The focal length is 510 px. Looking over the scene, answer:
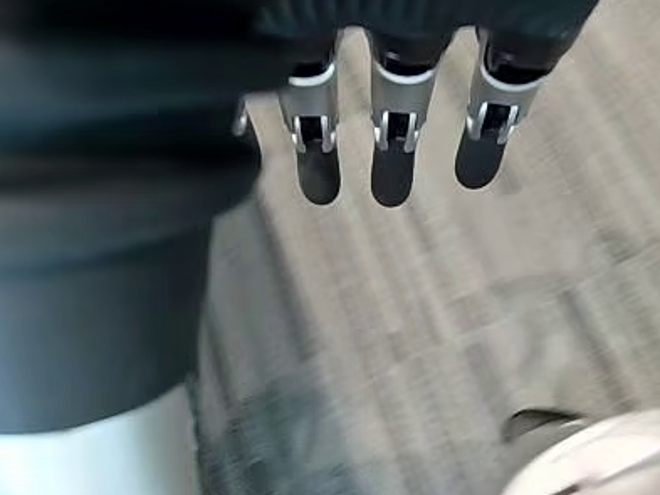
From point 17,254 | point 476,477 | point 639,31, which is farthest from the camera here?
point 639,31

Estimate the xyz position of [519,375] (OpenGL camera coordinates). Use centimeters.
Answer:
(21.2, -14.2, -54.1)

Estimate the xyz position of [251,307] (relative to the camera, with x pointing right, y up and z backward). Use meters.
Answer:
(-0.108, -0.085, -0.701)

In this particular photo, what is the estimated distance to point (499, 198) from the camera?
0.64m

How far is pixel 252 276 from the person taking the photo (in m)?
0.72

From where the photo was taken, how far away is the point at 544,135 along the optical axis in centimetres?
65.7

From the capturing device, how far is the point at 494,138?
0.15 m

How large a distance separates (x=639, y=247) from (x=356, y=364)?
35.0cm

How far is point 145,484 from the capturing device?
74mm

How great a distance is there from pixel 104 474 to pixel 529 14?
0.09m

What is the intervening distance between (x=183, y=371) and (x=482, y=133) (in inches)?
4.36

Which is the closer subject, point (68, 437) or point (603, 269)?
point (68, 437)

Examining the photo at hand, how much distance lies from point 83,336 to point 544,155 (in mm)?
666

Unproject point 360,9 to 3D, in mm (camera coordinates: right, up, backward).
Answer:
(4, 29, -68)

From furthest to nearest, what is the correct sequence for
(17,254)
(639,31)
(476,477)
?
(639,31) > (476,477) > (17,254)

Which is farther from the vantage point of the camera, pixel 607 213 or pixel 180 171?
pixel 607 213

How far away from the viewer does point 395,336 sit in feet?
2.00

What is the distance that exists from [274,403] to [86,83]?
2.022 feet

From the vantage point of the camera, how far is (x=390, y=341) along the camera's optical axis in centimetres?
61.0

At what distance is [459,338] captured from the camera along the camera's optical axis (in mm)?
582

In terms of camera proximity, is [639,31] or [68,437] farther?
[639,31]

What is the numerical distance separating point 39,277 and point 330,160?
0.12 m

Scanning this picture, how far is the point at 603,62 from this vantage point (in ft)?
2.21
